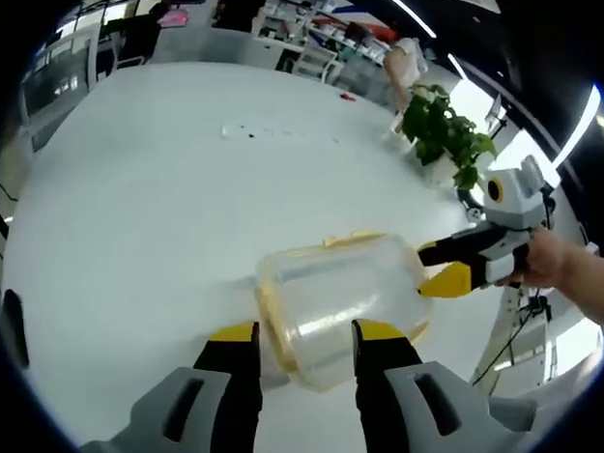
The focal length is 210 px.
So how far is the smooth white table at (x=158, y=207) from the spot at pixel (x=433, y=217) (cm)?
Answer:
56.1 centimeters
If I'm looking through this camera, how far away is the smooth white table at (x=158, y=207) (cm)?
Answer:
19.9 centimeters
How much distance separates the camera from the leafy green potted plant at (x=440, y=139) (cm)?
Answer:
46.7 centimeters
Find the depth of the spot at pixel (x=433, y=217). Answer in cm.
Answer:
44.5 centimeters
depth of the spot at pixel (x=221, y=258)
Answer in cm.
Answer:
20.1 centimeters
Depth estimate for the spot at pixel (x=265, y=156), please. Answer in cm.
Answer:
31.7 centimeters
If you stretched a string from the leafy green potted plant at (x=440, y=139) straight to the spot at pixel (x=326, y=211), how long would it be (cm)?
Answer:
47.1 centimeters
